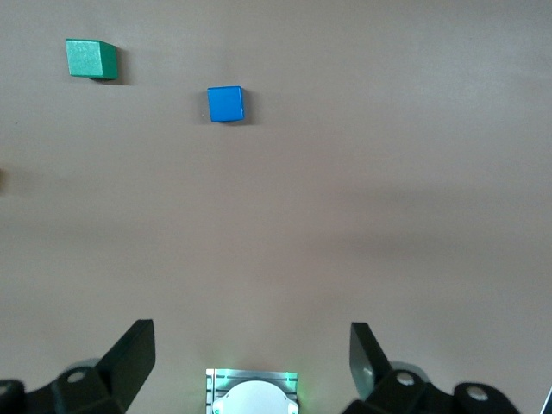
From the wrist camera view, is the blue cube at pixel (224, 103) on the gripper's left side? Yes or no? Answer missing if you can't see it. Yes.
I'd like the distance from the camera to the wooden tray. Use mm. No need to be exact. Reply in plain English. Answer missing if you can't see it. missing
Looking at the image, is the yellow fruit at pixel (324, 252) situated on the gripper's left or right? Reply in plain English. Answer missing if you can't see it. missing
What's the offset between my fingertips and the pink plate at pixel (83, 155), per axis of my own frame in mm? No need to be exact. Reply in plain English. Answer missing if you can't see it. missing
